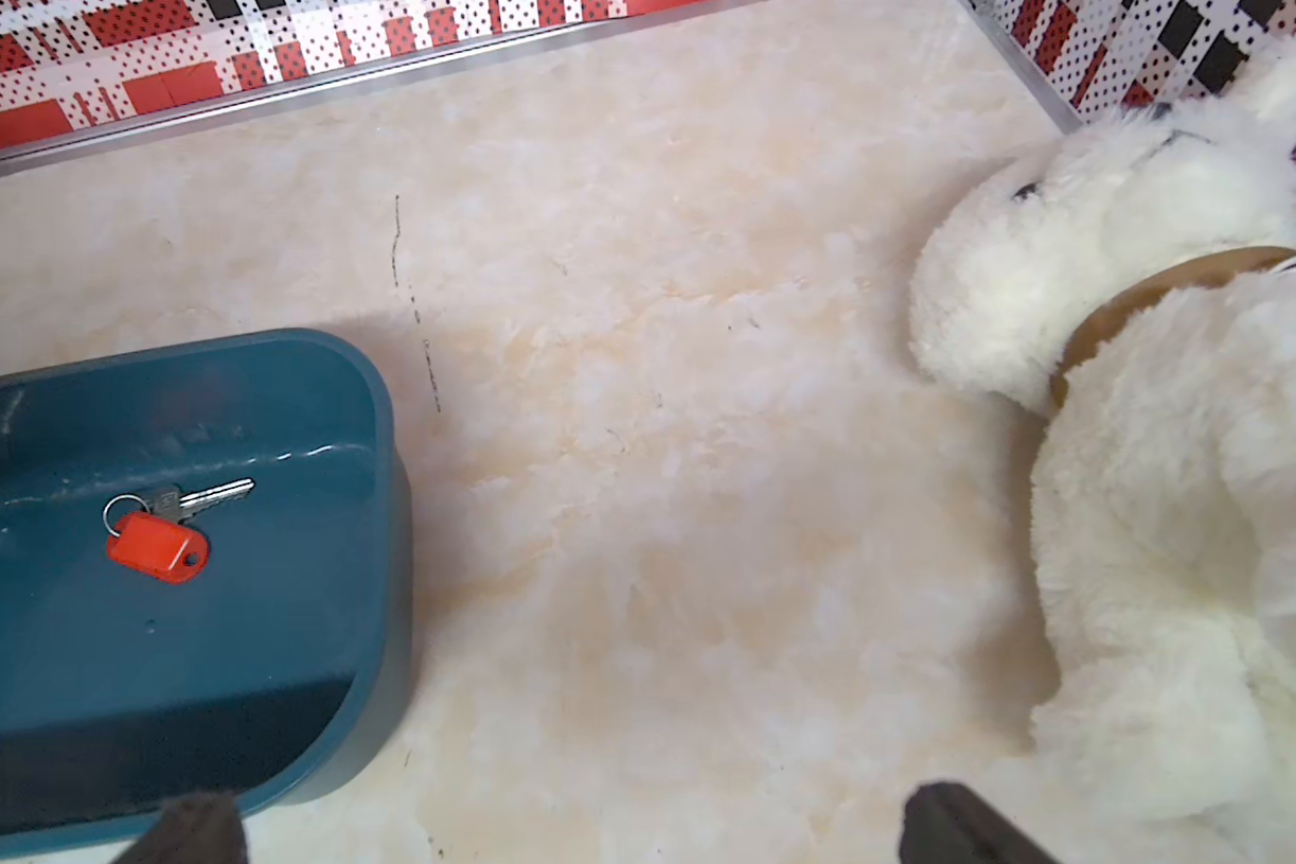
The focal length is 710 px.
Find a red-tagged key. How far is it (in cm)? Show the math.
Location: (166, 550)
Opposite edges: (120, 533), (204, 565)
Size in the image = √((204 - 120)² + (565 - 533)²) = 90 px
Real size ≈ 4.1 cm
Depth = focal length × real size / size in the image = 710 × 4.1 / 90 = 32.3 cm
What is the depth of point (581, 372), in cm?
34.0
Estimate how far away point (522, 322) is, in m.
0.360
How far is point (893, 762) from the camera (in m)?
0.247
